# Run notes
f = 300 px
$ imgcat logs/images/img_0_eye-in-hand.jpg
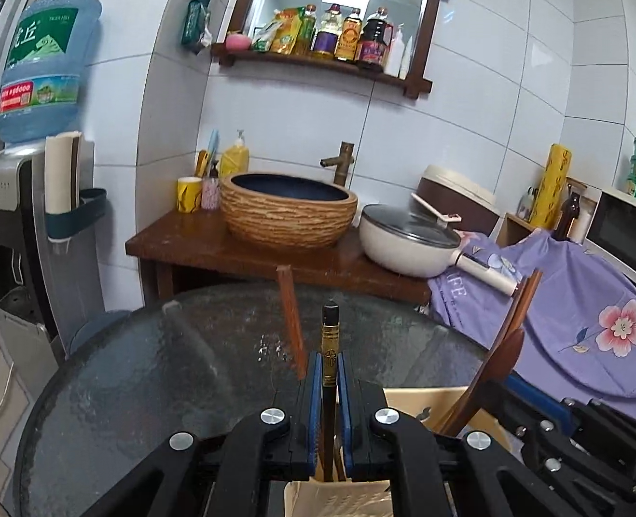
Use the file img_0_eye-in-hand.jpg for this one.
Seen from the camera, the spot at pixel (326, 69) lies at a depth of 34.1 inches.
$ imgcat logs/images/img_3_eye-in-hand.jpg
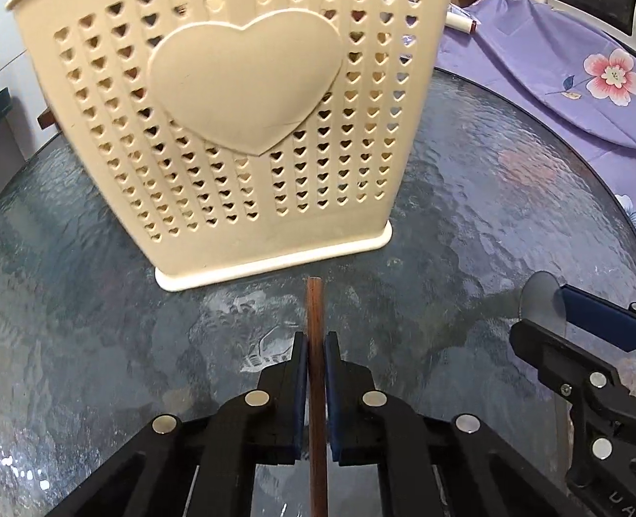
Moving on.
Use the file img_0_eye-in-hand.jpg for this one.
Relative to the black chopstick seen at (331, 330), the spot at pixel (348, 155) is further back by 32.1 inches.
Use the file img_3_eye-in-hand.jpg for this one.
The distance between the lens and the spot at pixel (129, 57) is 2.2 inches.
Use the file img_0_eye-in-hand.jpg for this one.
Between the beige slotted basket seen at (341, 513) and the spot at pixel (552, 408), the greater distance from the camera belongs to the beige slotted basket seen at (341, 513).
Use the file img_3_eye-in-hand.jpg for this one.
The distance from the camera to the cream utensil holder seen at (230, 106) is 3.2 inches.
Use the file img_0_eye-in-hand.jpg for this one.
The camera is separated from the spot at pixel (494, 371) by 5.4 inches.
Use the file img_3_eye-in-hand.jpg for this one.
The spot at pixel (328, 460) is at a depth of 4.0 inches.
